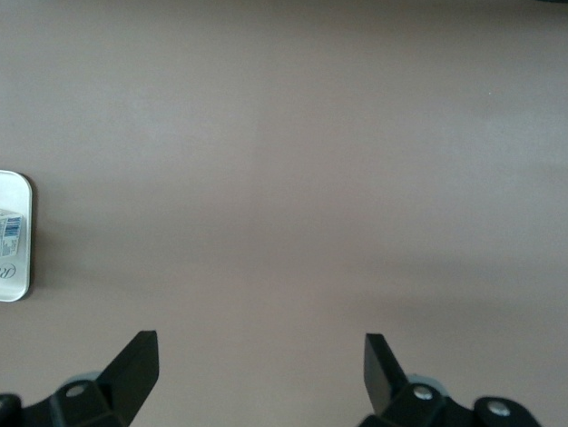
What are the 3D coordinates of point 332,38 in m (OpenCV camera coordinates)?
(0.074, -0.267, 0.534)

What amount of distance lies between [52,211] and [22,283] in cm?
13.3

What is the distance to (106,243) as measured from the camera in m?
0.586

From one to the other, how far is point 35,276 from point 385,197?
600 mm

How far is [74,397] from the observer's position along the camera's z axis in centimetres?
10.3

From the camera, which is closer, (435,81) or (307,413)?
(435,81)

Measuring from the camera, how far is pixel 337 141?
549mm

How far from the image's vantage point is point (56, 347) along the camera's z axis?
610 mm

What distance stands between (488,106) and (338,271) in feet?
1.131

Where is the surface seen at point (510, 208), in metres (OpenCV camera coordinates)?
(0.358, -0.008, 0.546)

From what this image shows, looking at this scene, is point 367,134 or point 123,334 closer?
point 367,134

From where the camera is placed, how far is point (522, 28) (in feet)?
1.701

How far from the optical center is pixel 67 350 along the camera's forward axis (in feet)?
2.000

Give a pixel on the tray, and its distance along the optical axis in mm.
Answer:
[15, 195], 576 mm

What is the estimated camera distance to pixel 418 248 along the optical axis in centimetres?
56.0

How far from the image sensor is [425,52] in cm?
52.9

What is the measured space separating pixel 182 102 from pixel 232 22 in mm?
145
